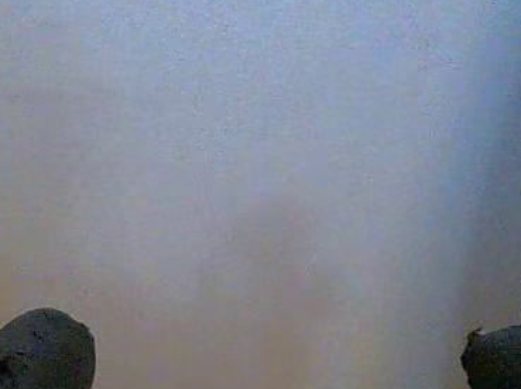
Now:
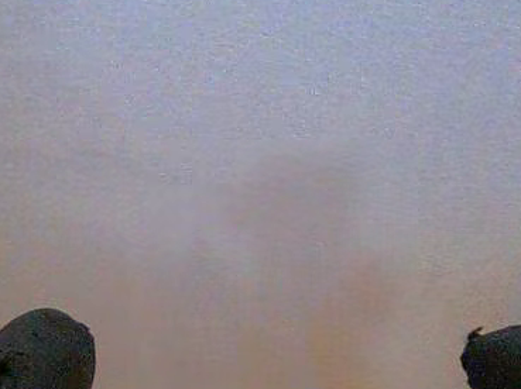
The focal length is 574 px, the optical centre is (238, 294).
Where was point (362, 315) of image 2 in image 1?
[307, 217]
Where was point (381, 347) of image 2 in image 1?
[324, 243]
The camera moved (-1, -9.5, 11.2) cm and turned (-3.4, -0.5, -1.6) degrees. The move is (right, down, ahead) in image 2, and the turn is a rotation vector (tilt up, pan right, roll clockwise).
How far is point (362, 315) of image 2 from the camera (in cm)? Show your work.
In image 1: (307, 217)
Lens distortion: small
With the camera's turn undone = (307, 217) rotated by (3.4, 0.5, 1.6) degrees = (315, 184)
Shift in y = 184 - 315 = -131 px
Pixels from centre = 184 - 294 = -110 px
Depth = (focal length · move down - pixels from centre · move ahead) / shift = (574 · (-9.5) - (-110) · 11.2) / (-131) = (-5453 - (-1232)) / (-131) = -4221 / (-131) = 32.2 cm
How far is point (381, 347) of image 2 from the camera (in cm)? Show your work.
In image 1: (324, 243)
Lens distortion: small
With the camera's turn undone = (324, 243) rotated by (3.4, 0.5, 1.6) degrees = (332, 211)
Shift in y = 211 - 347 = -136 px
Pixels from centre = 211 - 294 = -83 px
Depth = (focal length · move down - pixels from centre · move ahead) / shift = (574 · (-9.5) - (-83) · 11.2) / (-136) = (-5453 - (-929.6)) / (-136) = -4523.4 / (-136) = 33.3 cm
